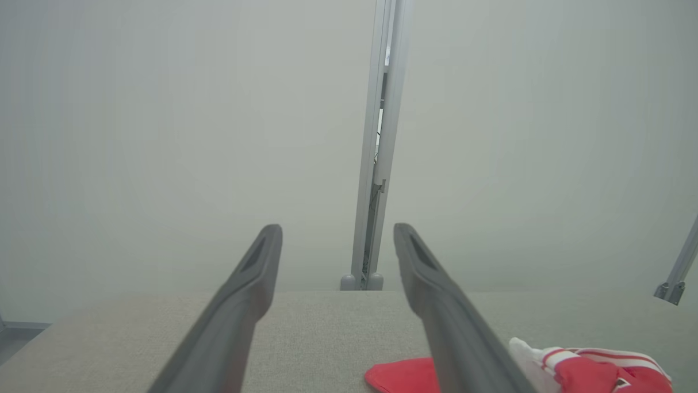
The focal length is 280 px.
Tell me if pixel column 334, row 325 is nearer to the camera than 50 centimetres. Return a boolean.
true

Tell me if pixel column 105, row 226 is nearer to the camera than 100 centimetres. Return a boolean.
true

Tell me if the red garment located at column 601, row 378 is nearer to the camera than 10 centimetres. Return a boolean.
false

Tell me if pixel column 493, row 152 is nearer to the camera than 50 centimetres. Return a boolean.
false

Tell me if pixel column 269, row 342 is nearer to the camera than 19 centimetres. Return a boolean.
false

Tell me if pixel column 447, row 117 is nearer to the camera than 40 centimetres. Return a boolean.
false

